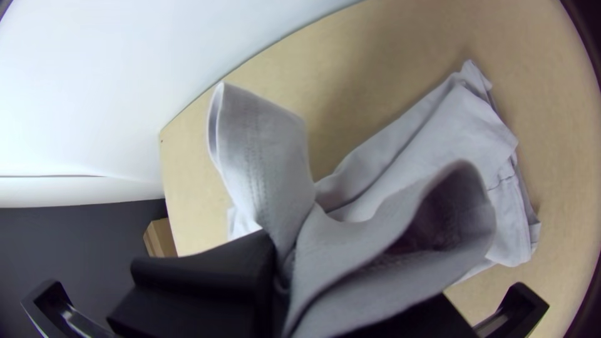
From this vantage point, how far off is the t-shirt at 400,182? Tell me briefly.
The t-shirt at 400,182 has a depth from the camera of 17.8 cm.
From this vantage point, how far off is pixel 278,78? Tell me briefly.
Pixel 278,78 has a depth from the camera of 26.9 cm.
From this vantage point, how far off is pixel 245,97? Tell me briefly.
Pixel 245,97 has a depth from the camera of 9.9 cm.
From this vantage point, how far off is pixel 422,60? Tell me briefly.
Pixel 422,60 has a depth from the camera of 17.7 cm.
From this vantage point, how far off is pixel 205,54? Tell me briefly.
Pixel 205,54 has a depth from the camera of 27.5 cm.
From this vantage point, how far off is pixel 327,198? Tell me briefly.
Pixel 327,198 has a depth from the camera of 20.4 cm.
